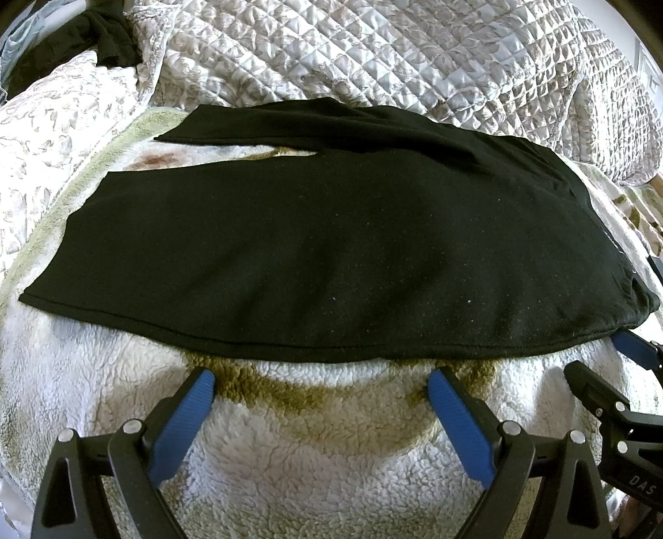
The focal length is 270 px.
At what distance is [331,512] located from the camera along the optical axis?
66mm

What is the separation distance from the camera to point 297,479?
0.074 meters

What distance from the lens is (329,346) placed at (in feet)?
0.356

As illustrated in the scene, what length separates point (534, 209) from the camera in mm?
205

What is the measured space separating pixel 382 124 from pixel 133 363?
292 mm

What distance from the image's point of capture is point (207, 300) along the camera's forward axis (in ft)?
0.391

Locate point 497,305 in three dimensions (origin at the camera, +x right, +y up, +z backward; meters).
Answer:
(0.088, -0.017, -0.124)

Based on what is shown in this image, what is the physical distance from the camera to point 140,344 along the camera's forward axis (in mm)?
102

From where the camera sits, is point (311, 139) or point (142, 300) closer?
point (142, 300)

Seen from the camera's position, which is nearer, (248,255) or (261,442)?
(261,442)

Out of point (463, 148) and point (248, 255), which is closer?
point (248, 255)

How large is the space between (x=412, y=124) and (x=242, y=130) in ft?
0.649

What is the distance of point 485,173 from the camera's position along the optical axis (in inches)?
8.89

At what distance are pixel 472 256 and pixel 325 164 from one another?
0.137 m

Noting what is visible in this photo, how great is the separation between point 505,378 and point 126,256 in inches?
8.43

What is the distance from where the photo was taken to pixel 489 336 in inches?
4.39

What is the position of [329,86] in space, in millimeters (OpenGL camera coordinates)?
(0, 283, -351)

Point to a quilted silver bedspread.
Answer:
(368,45)
